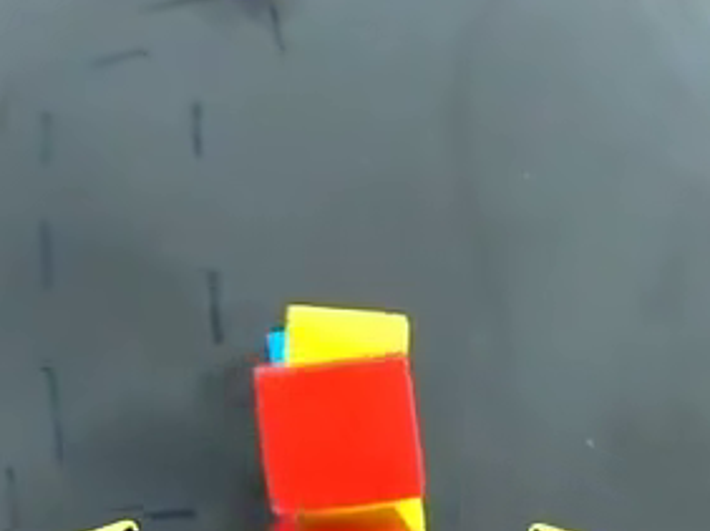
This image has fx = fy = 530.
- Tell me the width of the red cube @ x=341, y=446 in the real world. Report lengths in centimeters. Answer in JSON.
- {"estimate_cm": 3.1}
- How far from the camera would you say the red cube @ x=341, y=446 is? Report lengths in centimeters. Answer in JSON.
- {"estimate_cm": 10.3}
